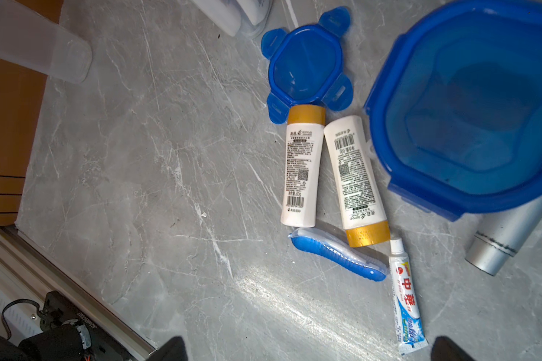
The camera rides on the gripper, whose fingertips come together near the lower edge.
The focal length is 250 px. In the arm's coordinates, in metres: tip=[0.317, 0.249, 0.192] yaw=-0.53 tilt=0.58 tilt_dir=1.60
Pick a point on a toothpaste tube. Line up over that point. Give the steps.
Toothpaste tube: pixel (409, 325)
Spot straight below the gripper: (363, 265)
Gap right in the image: about 0.043 m
Gap up in the image: about -0.051 m
Image right, in the arm's axes = (cos(yaw), sin(yaw)) = (cos(-0.53), sin(-0.53)) = (0.863, -0.506)
Image up, in the arm's axes = (-sin(yaw), cos(yaw)) = (0.506, 0.863)
Move = gap right * image right + gap up * image up = 0.043 * (0.863, -0.506) + (-0.051) * (0.506, 0.863) = (0.011, -0.066) m
New position = tip + move = (0.317, 0.249) + (0.011, -0.066) = (0.328, 0.183) m
Length of the move = sqrt(0.011^2 + (-0.066)^2) = 0.067 m
Lined up to begin with (within 0.02 m)? 0.067 >= 0.02, so no
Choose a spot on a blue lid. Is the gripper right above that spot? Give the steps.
Blue lid: pixel (305, 53)
Spot straight below the gripper: (363, 265)
Gap right in the image: about -0.062 m
Gap up in the image: about 0.211 m
Image right, in the arm's axes = (cos(yaw), sin(yaw)) = (cos(-0.53), sin(-0.53)) = (0.863, -0.506)
Image up, in the arm's axes = (-sin(yaw), cos(yaw)) = (0.506, 0.863)
Move = gap right * image right + gap up * image up = -0.062 * (0.863, -0.506) + 0.211 * (0.506, 0.863) = (0.053, 0.213) m
New position = tip + move = (0.317, 0.249) + (0.053, 0.213) = (0.370, 0.462) m
Length of the move = sqrt(0.053^2 + 0.213^2) = 0.219 m
Lined up (within 0.02 m)? 0.219 >= 0.02, so no
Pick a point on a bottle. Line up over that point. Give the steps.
Bottle: pixel (307, 116)
Spot straight below the gripper: (363, 265)
Gap right in the image: about -0.056 m
Gap up in the image: about 0.141 m
Image right, in the arm's axes = (cos(yaw), sin(yaw)) = (cos(-0.53), sin(-0.53)) = (0.863, -0.506)
Image up, in the arm's axes = (-sin(yaw), cos(yaw)) = (0.506, 0.863)
Move = gap right * image right + gap up * image up = -0.056 * (0.863, -0.506) + 0.141 * (0.506, 0.863) = (0.023, 0.150) m
New position = tip + move = (0.317, 0.249) + (0.023, 0.150) = (0.340, 0.399) m
Length of the move = sqrt(0.023^2 + 0.150^2) = 0.152 m
Lined up to begin with (within 0.02 m)? 0.152 >= 0.02, so no
